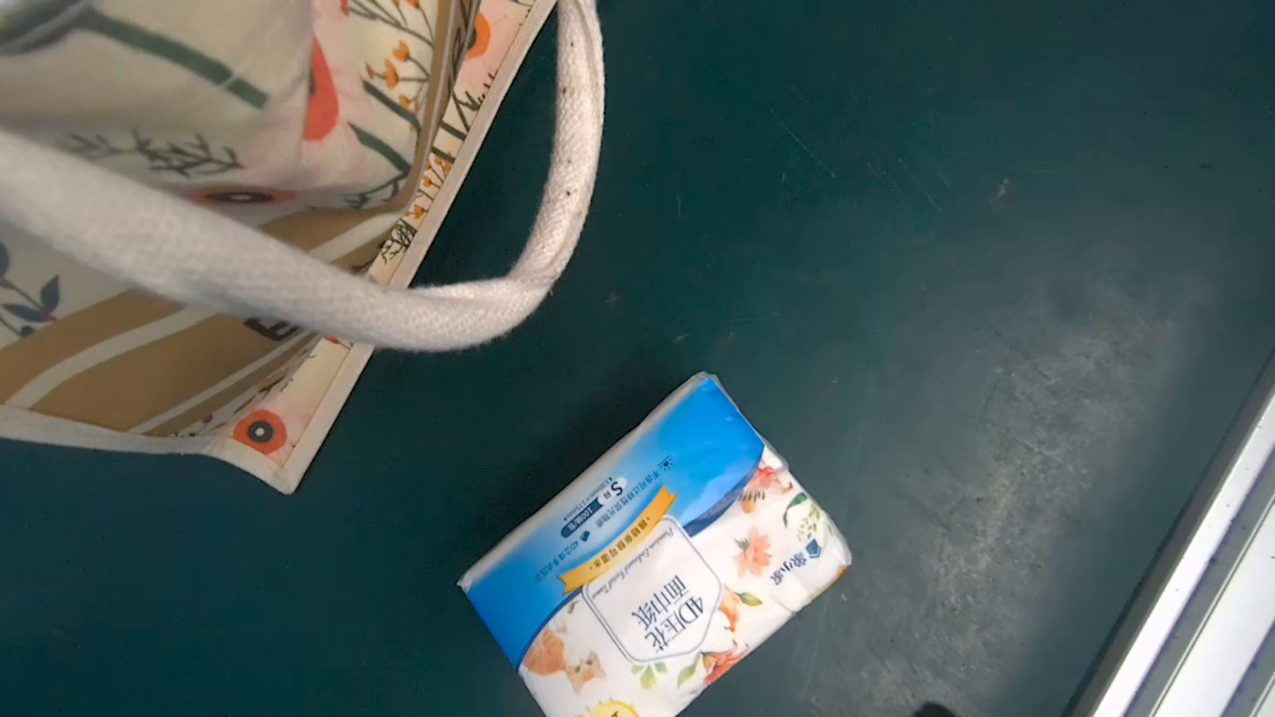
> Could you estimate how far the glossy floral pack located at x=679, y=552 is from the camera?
Maybe 23.6 centimeters.
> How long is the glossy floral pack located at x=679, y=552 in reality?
Around 12.4 centimeters, longest side.
